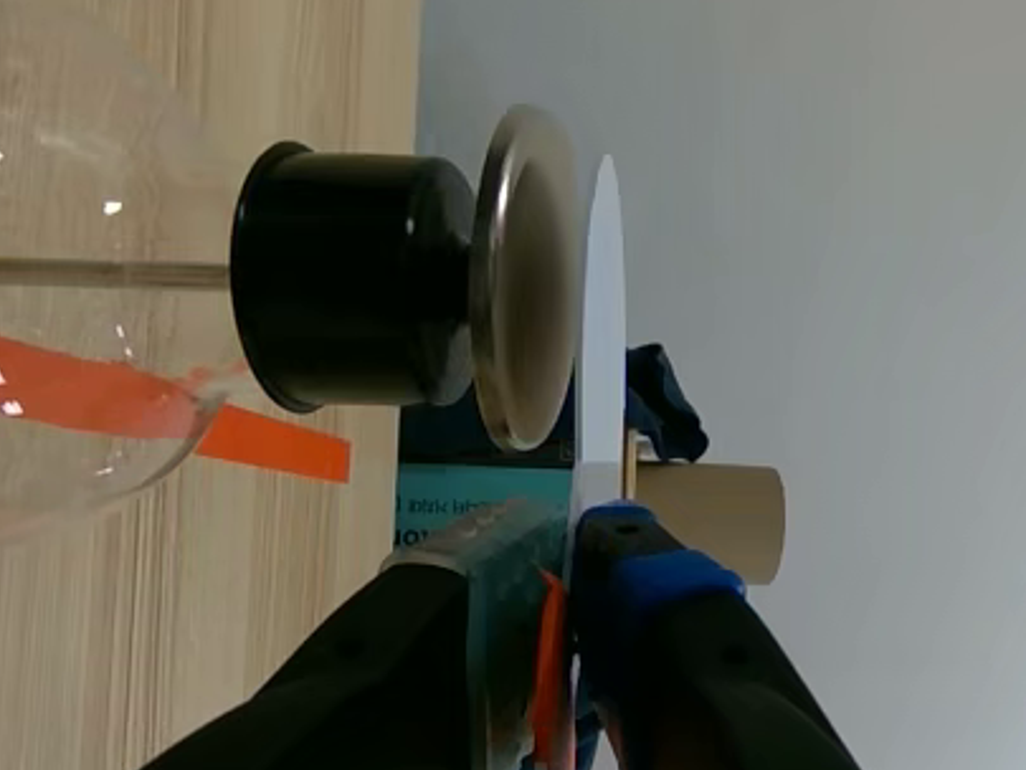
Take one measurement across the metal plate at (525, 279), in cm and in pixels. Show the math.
Real span ≈ 4.5 cm
Opposite edges: (519, 449), (529, 108)
Apparent span = √((529 − 519)² + (449 − 108)²) = 341 px
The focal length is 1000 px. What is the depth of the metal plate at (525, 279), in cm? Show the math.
Distance from the camera = focal length × real span ÷ apparent span = 1000 × 4.5 ÷ 341 = 13.2 cm
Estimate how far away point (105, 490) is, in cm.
28.1
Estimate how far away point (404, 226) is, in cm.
13.2
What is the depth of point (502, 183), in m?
0.12
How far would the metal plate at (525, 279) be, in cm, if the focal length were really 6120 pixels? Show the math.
Distance from the camera = focal length × real span ÷ apparent span = 6120 × 4.5 ÷ 341 = 80.8 cm
